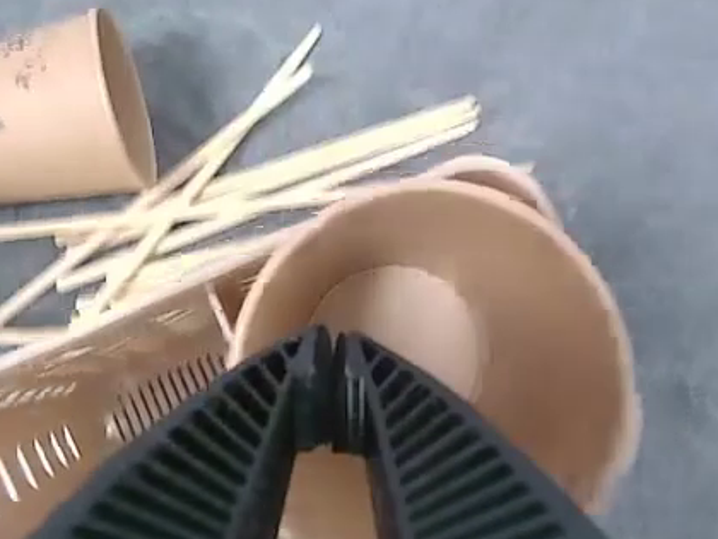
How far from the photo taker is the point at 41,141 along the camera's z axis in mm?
276

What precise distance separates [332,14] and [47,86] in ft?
0.475

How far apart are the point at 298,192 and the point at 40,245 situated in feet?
0.358

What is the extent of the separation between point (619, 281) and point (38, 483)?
242mm

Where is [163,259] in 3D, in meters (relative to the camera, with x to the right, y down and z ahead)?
(-0.082, -0.004, 0.326)

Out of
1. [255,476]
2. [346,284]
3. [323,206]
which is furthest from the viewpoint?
[323,206]

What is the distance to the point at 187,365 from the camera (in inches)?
12.03

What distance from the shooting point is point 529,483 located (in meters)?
0.096

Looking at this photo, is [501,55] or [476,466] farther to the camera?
[501,55]

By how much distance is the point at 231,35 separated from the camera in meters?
0.355

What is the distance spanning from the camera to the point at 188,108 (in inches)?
13.63

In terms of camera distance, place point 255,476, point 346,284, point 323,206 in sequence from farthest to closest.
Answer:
point 323,206 → point 346,284 → point 255,476

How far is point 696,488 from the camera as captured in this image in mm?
326

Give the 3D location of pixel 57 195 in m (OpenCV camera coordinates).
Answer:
(-0.118, -0.029, 0.305)

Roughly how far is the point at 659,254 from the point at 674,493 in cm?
10.1

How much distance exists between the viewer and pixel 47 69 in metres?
0.268

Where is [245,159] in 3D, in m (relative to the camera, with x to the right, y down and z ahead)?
(-0.050, -0.048, 0.340)

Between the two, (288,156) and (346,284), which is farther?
(288,156)

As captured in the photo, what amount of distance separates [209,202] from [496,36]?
0.516 ft

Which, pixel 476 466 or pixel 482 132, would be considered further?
pixel 482 132

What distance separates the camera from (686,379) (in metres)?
0.336

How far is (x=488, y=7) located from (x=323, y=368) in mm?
285

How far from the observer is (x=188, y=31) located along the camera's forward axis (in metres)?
0.354
